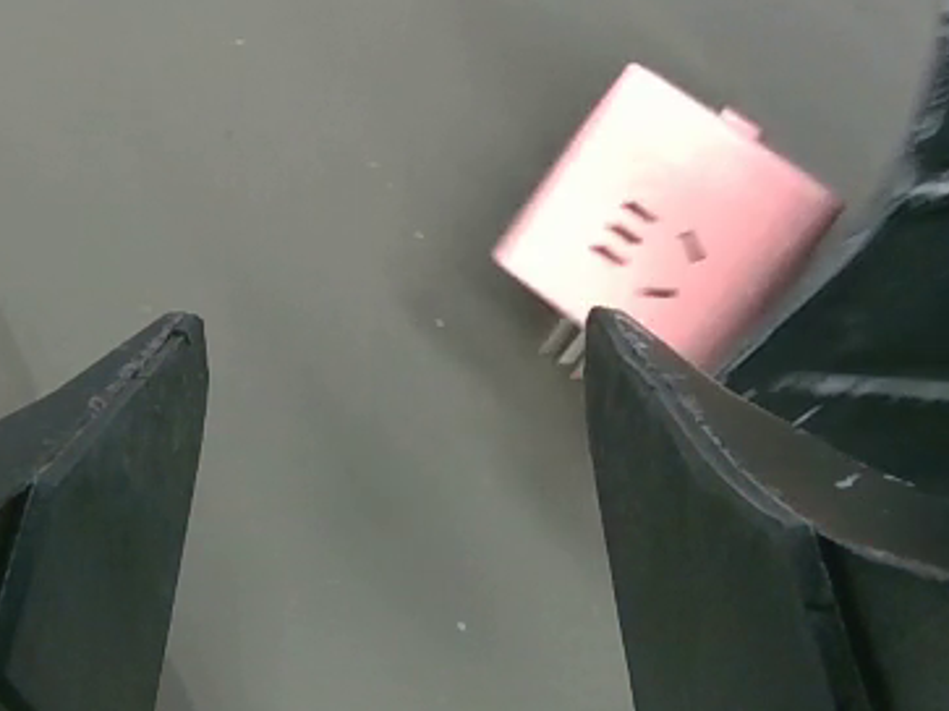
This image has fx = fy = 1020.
[INFO] finger-to-pink socket cube located at (675, 223) gap (inches): 4.8
